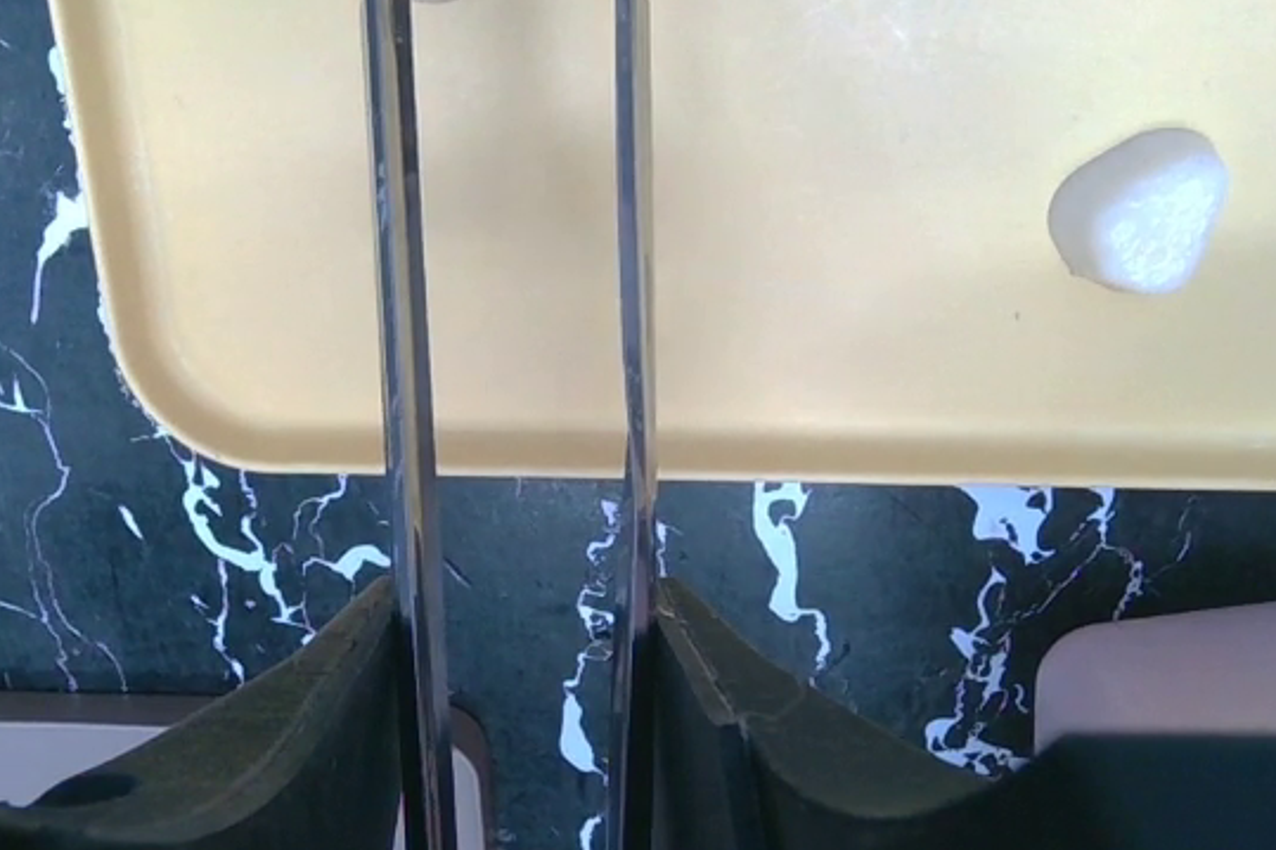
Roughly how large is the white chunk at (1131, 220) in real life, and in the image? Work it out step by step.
Real size ≈ 3.3 cm
Edges: (1105, 286), (1167, 130)
Apparent size = √((1167 − 1105)² + (286 − 130)²) = 168 px
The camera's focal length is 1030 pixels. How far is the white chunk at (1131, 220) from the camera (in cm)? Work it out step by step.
Depth = focal length × real size ÷ apparent size = 1030 × 3.3 ÷ 168 = 20.2 cm
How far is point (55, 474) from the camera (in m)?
0.267
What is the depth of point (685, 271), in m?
0.228
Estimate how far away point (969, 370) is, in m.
0.232
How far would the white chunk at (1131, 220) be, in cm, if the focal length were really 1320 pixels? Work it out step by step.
Depth = focal length × real size ÷ apparent size = 1320 × 3.3 ÷ 168 = 25.9 cm
